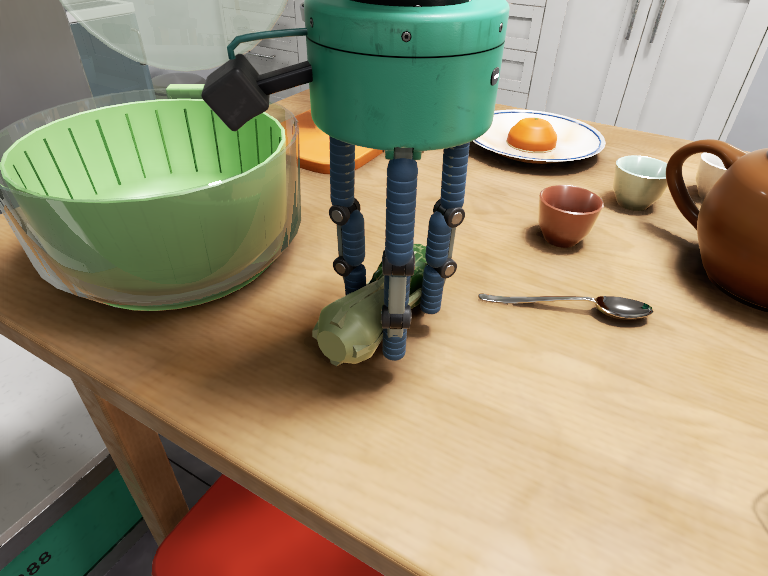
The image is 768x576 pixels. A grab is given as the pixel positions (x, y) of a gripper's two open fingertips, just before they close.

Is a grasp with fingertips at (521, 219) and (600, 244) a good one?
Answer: Yes

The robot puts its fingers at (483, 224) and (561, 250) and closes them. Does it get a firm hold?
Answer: No

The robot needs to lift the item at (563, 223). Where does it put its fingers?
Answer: [[523, 217], [606, 235]]

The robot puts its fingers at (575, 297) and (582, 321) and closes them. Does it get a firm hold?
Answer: Yes

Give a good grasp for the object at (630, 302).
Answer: [[571, 291], [590, 330]]

